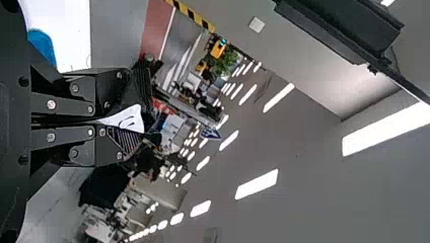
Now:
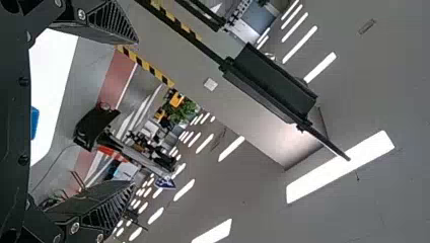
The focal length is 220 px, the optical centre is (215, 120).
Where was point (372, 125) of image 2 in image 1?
out of view
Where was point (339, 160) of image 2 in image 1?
[417, 108]
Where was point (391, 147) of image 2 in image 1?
out of view
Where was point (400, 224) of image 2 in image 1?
out of view
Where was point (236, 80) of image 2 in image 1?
[292, 12]
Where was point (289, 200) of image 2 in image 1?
[346, 153]
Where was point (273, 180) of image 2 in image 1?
[326, 131]
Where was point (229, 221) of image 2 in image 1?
[276, 171]
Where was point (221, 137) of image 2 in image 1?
[265, 88]
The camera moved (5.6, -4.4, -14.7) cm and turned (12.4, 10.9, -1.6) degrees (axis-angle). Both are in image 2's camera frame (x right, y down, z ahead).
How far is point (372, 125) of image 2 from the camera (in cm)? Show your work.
Match in image 1: out of view, so can't triangulate
Depth by eye ≈ 222.3 cm
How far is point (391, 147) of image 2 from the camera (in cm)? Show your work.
Match in image 1: out of view, so can't triangulate
Depth by eye ≈ 187.3 cm
